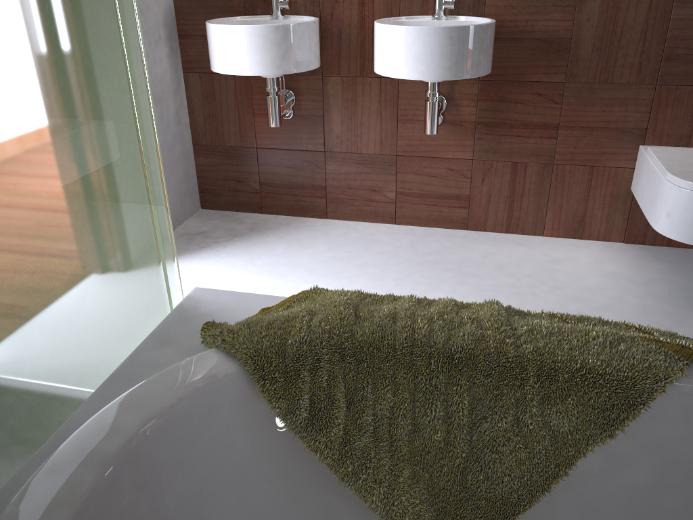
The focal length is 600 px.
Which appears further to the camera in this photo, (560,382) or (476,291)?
(476,291)

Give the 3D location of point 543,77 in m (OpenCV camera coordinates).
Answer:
(0.74, -0.69, 2.26)

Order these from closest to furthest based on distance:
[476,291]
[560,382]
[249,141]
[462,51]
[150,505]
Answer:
[150,505] → [560,382] → [462,51] → [476,291] → [249,141]

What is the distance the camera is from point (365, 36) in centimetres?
236

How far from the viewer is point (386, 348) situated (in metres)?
0.96

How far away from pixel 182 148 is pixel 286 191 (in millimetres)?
496

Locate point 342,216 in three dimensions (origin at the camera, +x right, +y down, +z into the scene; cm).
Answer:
(-2, -20, 272)

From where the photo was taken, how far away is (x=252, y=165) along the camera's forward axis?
2717 millimetres

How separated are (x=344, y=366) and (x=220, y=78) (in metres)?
1.95

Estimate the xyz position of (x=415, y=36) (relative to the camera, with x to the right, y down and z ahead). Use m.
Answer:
(0.22, -0.72, 1.92)

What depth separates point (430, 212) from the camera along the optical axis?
8.56 ft

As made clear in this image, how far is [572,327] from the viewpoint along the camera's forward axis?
1.00 meters

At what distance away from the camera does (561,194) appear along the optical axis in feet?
8.00

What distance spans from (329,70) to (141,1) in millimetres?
755

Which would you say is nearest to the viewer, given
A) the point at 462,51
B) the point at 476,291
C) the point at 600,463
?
the point at 600,463

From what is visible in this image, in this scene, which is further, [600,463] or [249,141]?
[249,141]

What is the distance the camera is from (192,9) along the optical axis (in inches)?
97.3

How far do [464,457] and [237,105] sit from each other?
2.01 metres

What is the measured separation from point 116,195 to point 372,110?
165 centimetres

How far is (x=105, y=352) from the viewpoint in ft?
3.26

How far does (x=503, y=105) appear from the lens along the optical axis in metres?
2.34

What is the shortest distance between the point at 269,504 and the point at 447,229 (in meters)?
1.80

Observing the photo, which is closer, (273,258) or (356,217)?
(273,258)
